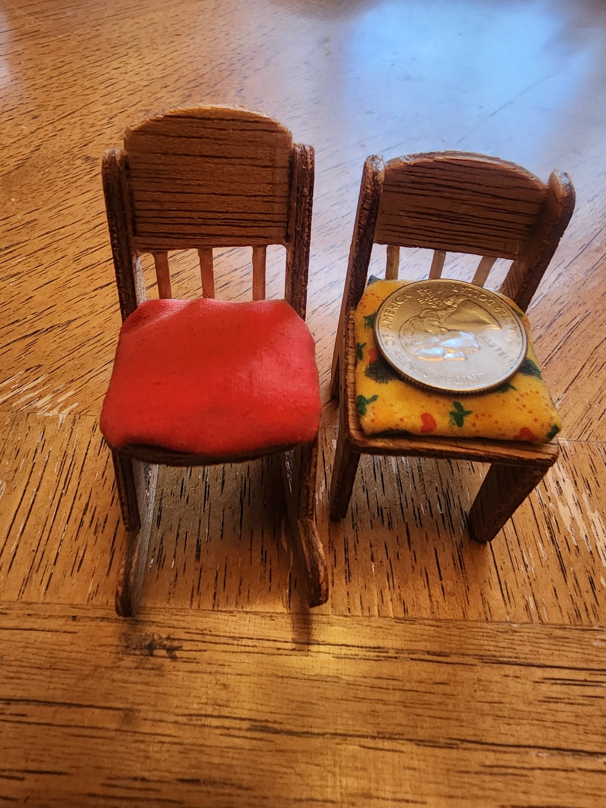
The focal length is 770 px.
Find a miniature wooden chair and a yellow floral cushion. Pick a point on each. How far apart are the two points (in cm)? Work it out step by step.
Miniature wooden chair: pixel (186, 337), depth ≈ 12.1 cm
Yellow floral cushion: pixel (447, 409), depth ≈ 11.8 cm
Offset across the image ≈ 4.2 cm
Depth offset = 12.1 − 11.8 = 0.3 cm
Distance = √(offset across the image² + depth offset²) = √(4.2² + 0.3²) = 4.2 cm
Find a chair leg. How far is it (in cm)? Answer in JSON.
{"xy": [306, 516], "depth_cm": 13.4}
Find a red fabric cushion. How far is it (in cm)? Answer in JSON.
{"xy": [213, 378], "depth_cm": 11.5}
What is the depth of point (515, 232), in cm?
13.0
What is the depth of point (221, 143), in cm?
11.9
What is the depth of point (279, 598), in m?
0.13
